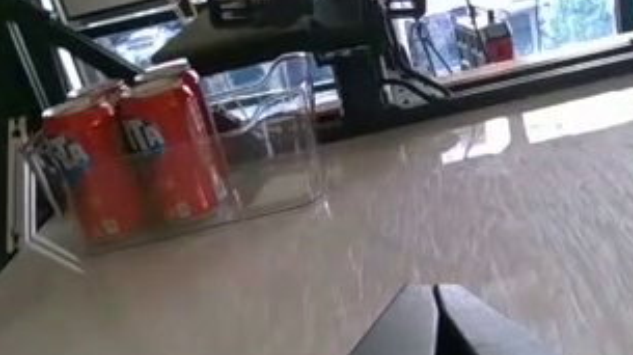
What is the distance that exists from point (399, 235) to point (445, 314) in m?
0.425

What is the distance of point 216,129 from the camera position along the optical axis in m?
0.688

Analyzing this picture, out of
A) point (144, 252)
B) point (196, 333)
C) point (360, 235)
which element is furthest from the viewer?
point (144, 252)

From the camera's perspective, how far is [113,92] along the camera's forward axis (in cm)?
64.2

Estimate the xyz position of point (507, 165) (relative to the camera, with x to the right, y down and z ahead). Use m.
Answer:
(0.169, -0.011, 0.583)

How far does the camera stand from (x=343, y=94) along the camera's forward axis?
0.753 m

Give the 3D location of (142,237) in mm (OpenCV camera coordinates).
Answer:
(-158, 56, 632)

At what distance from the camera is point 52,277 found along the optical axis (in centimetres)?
60.5

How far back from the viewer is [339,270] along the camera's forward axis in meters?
0.484

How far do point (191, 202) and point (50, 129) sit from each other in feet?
0.440

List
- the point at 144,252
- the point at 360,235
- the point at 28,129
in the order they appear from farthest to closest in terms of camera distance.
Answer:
1. the point at 28,129
2. the point at 144,252
3. the point at 360,235

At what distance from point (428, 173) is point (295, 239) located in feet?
0.465

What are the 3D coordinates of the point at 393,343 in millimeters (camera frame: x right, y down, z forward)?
(9, 20, 81)

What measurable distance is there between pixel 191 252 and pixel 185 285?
5.9 centimetres

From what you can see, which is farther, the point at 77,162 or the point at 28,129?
the point at 28,129

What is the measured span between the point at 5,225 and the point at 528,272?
0.575 meters

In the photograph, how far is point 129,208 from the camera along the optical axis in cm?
62.6

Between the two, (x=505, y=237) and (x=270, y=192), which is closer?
(x=505, y=237)

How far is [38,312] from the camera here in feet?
1.791

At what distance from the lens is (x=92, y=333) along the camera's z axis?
494mm

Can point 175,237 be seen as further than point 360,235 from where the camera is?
Yes

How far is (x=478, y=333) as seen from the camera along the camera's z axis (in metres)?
0.083

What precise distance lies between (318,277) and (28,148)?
308 mm
